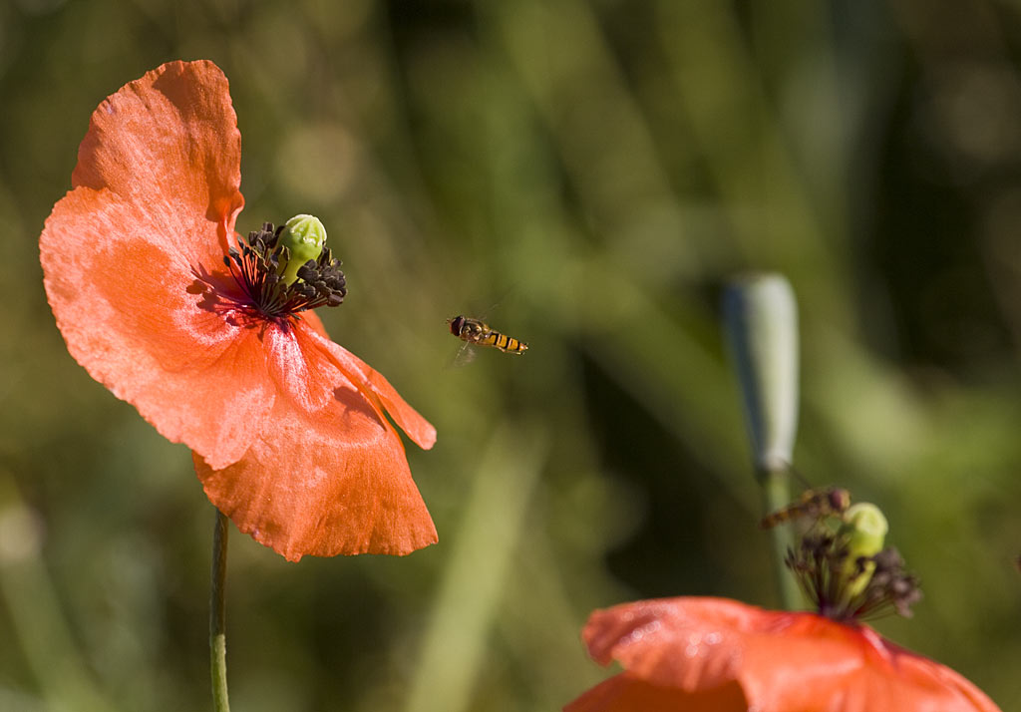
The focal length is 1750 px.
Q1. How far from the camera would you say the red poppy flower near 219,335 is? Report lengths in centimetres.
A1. Roughly 22.2 centimetres.

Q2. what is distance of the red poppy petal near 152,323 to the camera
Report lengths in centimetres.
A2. That's 21.0 centimetres.

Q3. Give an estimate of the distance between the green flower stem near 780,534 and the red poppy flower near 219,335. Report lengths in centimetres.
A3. That's roughly 7.7 centimetres.

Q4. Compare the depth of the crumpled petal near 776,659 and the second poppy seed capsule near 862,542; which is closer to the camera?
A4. That's the crumpled petal.

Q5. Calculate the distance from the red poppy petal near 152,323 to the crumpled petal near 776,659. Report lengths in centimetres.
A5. roughly 8.4 centimetres

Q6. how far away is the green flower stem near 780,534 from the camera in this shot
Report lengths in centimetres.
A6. About 22.7 centimetres.

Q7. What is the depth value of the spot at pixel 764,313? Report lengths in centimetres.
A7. Approximately 23.9 centimetres.

